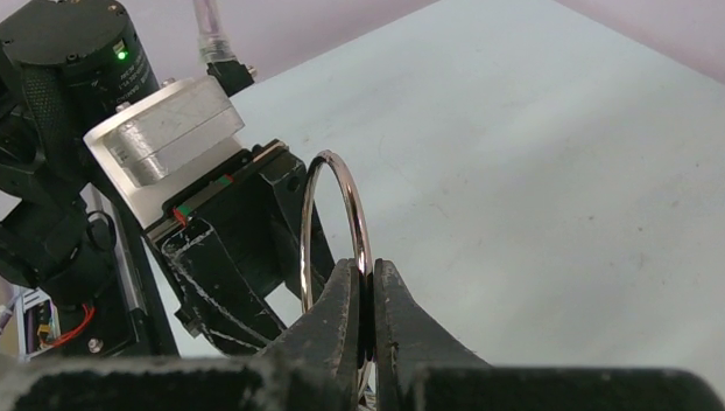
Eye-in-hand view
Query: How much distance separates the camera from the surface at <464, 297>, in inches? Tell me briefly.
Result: It's roughly 19 in from the lens.
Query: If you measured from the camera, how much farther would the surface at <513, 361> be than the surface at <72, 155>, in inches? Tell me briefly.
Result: 6 in more distance.
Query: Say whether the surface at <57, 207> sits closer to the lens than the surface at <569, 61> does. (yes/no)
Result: yes
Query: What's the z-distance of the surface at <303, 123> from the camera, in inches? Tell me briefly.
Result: Estimated at 27 in.
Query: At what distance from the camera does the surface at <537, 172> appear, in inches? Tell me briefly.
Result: Looks like 22 in.
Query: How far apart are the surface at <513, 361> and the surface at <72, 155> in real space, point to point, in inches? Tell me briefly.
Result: They're about 14 in apart.
